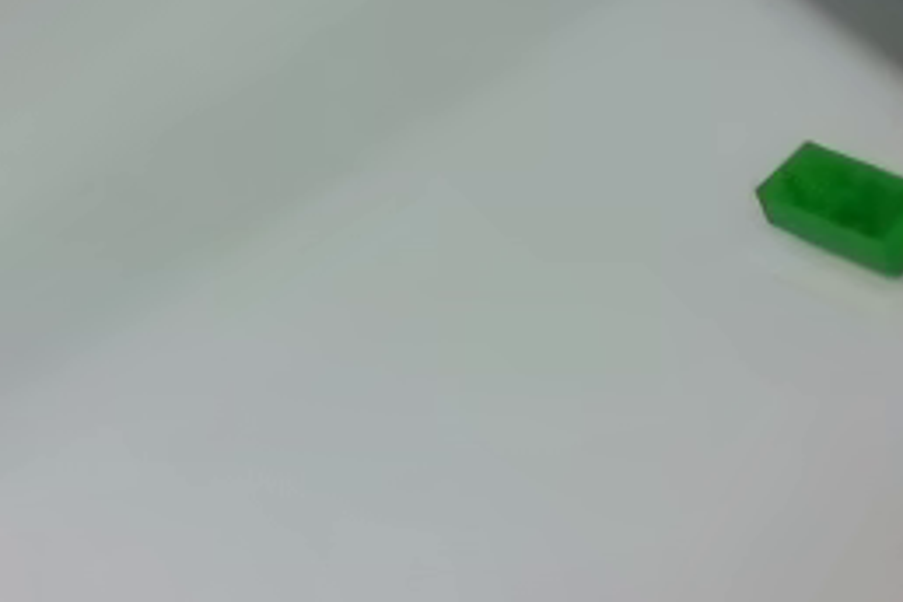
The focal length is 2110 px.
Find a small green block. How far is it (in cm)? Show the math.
Location: (869, 218)
Opposite edges: (833, 249), (869, 165)
Apparent size = sqrt((869 - 833)**2 + (249 - 165)**2) = 91 px
Actual size ~ 1.7 cm
Depth = focal length * actual size / apparent size = 2110 * 1.7 / 91 = 39.4 cm
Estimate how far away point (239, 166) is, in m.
0.503
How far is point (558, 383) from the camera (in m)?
0.405
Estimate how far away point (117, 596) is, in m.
0.417
